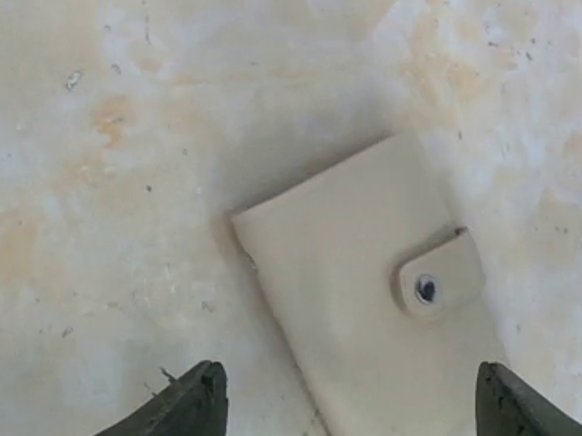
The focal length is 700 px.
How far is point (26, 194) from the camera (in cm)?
19.2
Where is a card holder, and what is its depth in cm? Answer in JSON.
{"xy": [366, 309], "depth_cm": 23.7}
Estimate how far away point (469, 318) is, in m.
0.259
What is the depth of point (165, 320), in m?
0.212
